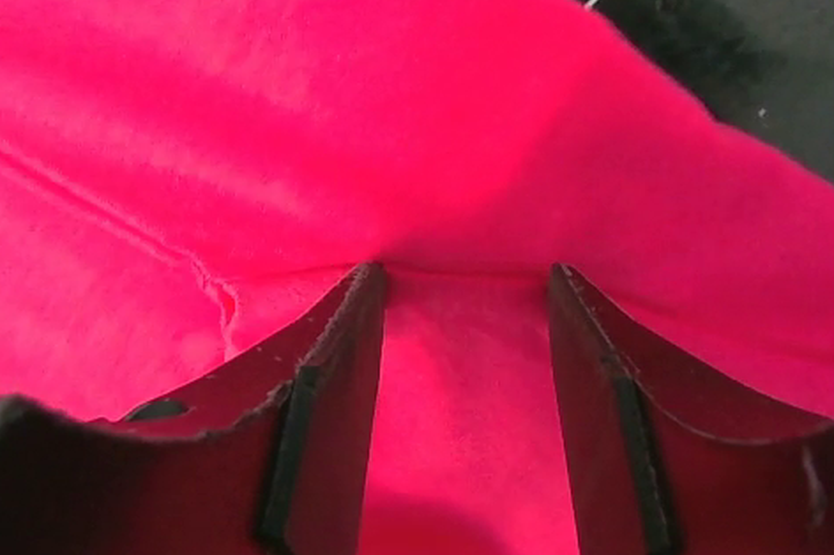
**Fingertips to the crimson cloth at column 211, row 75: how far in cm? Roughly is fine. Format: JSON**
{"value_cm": 7}

